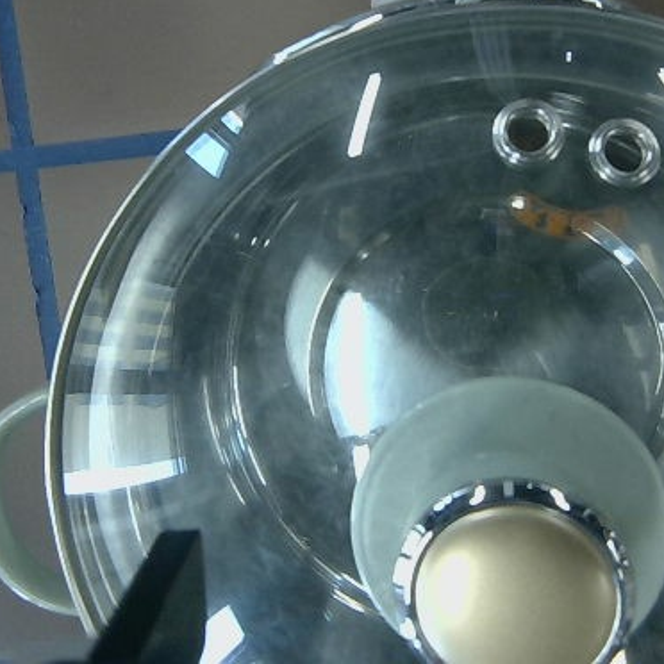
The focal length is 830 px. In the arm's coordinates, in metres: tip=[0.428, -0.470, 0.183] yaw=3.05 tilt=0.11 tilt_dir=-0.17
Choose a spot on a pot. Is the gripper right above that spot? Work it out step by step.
Pot: at (520, 284)
Where the gripper would land: (450, 539)
Offset right in the picture ≈ 0.019 m
Offset up in the picture ≈ 0.030 m
Picture right, in the arm's axes = (cos(yaw), sin(yaw)) = (cos(3.05), sin(3.05)) = (-0.996, 0.091)
Picture up, in the arm's axes = (-sin(yaw), cos(yaw)) = (-0.091, -0.996)
Move = offset right × picture right + offset up × picture up = 0.019 × (-0.996, 0.091) + 0.030 × (-0.091, -0.996) = (-0.022, -0.028) m
Target = tip + move = (0.428, -0.470) + (-0.022, -0.028) = (0.406, -0.498) m
Distance to move = √((-0.022)² + (-0.028)²) = 0.036 m
Lined up (within 0.02 m)? 0.036 ≥ 0.02, so no
